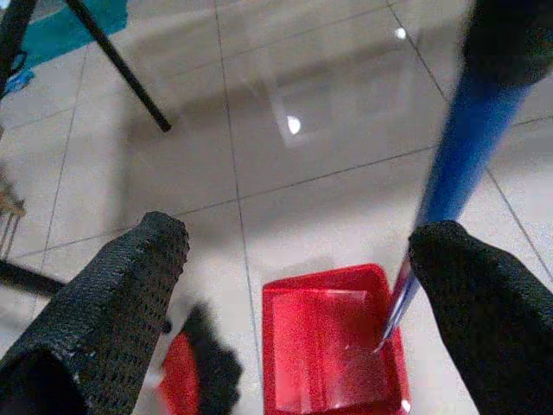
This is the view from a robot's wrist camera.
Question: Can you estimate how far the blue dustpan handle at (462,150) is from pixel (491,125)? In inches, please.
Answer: 0.5

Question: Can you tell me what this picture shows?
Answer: Two dark, mesh-textured gripper fingers reach over a shiny tiled floor where a red dustpan with a blue handle sits near a red object with dark bristles.

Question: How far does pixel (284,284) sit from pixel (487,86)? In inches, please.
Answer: 26.4

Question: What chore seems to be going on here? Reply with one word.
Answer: Sweeping

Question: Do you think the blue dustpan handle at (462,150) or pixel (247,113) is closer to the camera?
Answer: blue dustpan handle at (462,150)

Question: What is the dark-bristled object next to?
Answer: It is next to the red dustpan on the floor.

